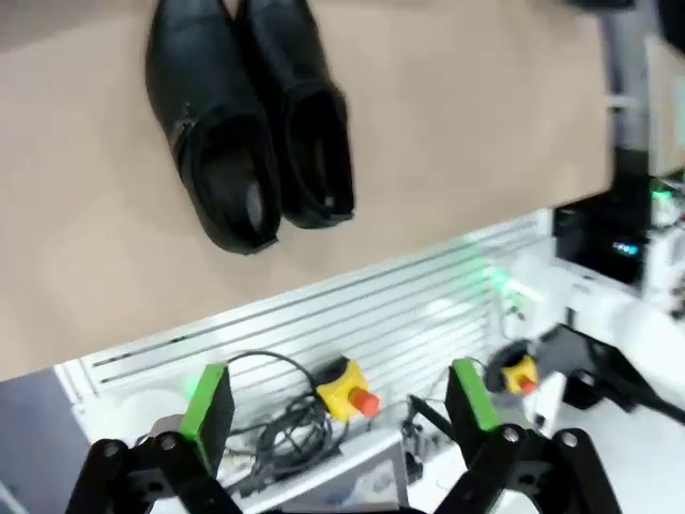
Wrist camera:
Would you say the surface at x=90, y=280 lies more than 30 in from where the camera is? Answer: no
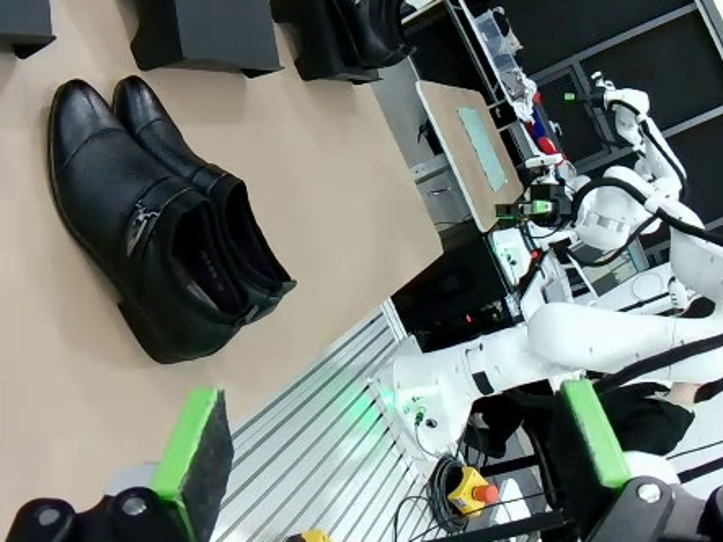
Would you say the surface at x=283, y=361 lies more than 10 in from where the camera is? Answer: yes
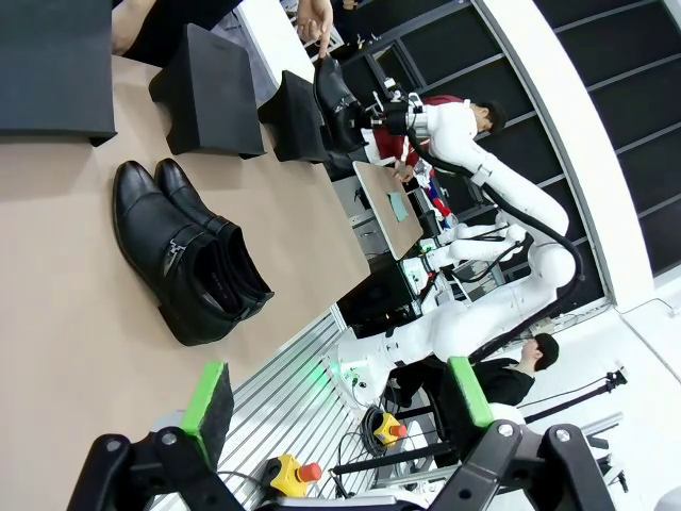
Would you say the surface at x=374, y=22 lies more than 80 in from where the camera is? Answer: yes
